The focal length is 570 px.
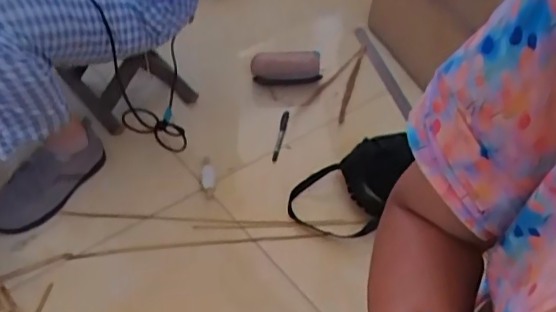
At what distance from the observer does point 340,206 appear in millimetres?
1012

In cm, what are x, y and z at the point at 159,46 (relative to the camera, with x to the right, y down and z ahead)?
(-22.2, -20.5, 106.5)

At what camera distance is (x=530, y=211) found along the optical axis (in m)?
0.296

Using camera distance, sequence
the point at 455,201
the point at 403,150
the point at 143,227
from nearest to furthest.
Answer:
the point at 455,201
the point at 143,227
the point at 403,150

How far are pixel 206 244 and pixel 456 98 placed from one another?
72.0 centimetres

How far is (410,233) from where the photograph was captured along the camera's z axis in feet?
1.300

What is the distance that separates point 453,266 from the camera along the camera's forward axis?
1.249 feet

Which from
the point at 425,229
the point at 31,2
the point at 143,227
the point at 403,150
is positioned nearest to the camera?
the point at 425,229

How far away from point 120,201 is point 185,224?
0.125 metres

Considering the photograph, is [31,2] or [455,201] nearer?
[455,201]

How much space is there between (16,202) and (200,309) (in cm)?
35.7

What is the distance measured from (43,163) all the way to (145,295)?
0.292 meters

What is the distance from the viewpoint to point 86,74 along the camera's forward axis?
4.025ft

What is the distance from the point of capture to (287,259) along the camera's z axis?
0.968 metres

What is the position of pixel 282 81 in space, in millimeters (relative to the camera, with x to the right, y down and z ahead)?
(10, -167, 1281)

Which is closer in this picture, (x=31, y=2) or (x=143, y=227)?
(x=31, y=2)

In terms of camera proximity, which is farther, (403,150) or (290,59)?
(290,59)

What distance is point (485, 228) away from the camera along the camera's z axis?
1.090 feet

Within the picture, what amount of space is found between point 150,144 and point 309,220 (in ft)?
1.065

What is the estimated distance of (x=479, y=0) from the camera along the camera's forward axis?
112.6 cm

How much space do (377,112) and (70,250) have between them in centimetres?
72.4

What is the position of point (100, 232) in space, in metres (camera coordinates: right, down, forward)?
(-0.303, 0.131, 0.972)

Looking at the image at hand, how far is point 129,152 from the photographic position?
1.057 m
